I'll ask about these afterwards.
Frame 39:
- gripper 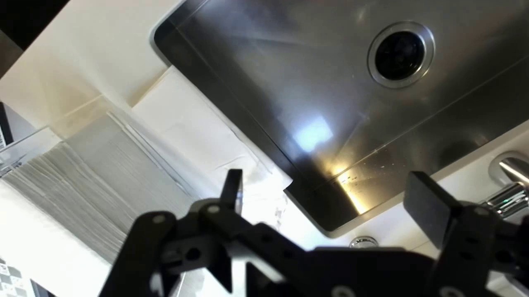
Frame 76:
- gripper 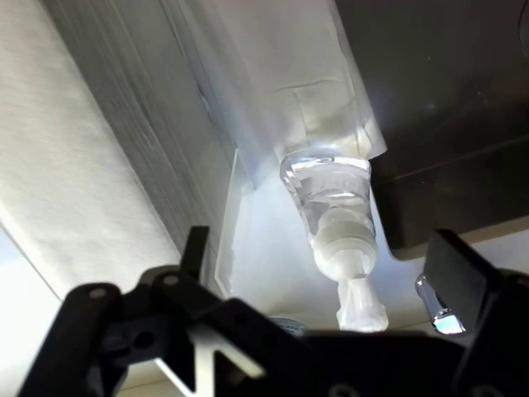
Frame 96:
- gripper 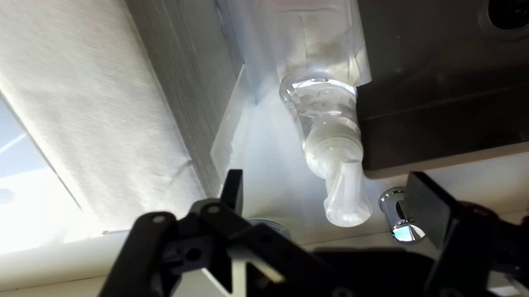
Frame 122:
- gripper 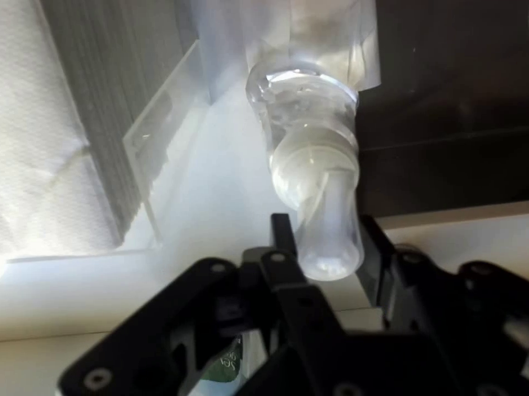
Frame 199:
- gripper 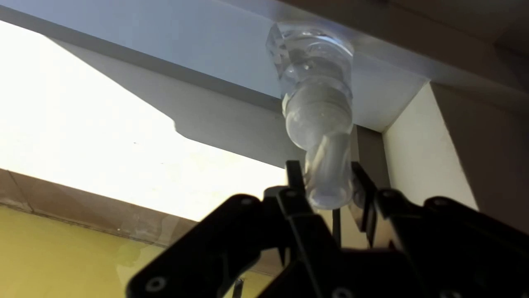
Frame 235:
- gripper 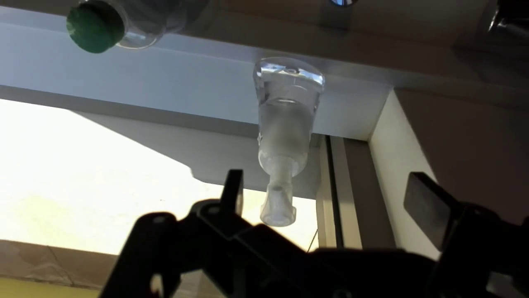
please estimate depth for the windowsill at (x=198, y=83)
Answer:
The depth of the windowsill at (x=198, y=83) is 14.3 inches.
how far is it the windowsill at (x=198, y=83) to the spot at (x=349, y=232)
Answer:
The distance from the windowsill at (x=198, y=83) to the spot at (x=349, y=232) is 9.5 inches.
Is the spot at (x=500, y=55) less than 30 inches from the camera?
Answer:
yes
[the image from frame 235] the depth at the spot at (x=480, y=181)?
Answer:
The camera is separated from the spot at (x=480, y=181) by 9.6 inches.
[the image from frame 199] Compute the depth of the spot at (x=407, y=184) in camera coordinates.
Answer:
The camera is separated from the spot at (x=407, y=184) by 11.3 inches.
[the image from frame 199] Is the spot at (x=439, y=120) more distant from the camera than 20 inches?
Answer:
no
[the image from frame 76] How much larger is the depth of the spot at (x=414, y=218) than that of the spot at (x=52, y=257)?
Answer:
The spot at (x=414, y=218) is more remote from the camera than the spot at (x=52, y=257) by 11.6 inches.
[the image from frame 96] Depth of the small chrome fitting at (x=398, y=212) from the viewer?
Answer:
Along the camera's viewing axis, the small chrome fitting at (x=398, y=212) is 14.5 inches out.
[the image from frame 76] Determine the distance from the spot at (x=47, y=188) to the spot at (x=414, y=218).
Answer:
A straight line from the spot at (x=47, y=188) to the spot at (x=414, y=218) would be 16.7 inches long.
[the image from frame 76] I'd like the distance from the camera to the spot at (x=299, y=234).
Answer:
The distance from the camera to the spot at (x=299, y=234) comes out to 16.4 inches.
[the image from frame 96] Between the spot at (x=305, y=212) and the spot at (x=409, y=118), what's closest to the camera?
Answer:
The spot at (x=305, y=212) and the spot at (x=409, y=118) differ in depth, and the closer of them is the spot at (x=305, y=212).
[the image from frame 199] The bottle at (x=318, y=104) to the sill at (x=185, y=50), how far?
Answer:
The 3D distance between the bottle at (x=318, y=104) and the sill at (x=185, y=50) comes to 7.2 inches.
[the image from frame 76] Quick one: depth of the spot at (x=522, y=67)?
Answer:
From where the picture was taken, the spot at (x=522, y=67) is about 19.8 inches away.
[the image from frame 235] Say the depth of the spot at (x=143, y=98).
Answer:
The spot at (x=143, y=98) is at a depth of 15.1 inches.
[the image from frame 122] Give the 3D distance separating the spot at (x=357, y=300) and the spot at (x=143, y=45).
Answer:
The Euclidean distance from the spot at (x=357, y=300) to the spot at (x=143, y=45) measures 12.6 inches.
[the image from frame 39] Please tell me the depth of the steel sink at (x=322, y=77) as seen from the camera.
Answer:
The image puts the steel sink at (x=322, y=77) at a depth of 21.9 inches.
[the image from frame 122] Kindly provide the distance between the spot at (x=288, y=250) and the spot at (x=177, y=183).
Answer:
The direct distance between the spot at (x=288, y=250) and the spot at (x=177, y=183) works out to 8.6 inches.
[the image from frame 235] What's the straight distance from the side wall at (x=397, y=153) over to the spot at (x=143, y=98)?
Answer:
The estimated distance from the spot at (x=143, y=98) to the side wall at (x=397, y=153) is 12.1 inches.
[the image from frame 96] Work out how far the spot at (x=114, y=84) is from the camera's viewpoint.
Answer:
The estimated depth of the spot at (x=114, y=84) from the camera is 5.6 inches.
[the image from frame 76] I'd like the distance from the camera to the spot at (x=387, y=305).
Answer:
The camera sees the spot at (x=387, y=305) at a depth of 18.3 inches.
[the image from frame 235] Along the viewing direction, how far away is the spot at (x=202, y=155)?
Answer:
The distance from the camera to the spot at (x=202, y=155) is 25.3 inches.
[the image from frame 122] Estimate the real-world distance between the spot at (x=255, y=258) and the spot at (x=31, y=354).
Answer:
The straight-line distance between the spot at (x=255, y=258) and the spot at (x=31, y=354) is 15.7 inches.
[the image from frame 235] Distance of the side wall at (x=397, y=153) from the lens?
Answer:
The scene depth at the side wall at (x=397, y=153) is 12.3 inches.
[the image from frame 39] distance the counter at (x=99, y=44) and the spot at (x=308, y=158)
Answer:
The distance of the counter at (x=99, y=44) from the spot at (x=308, y=158) is about 16.2 inches.
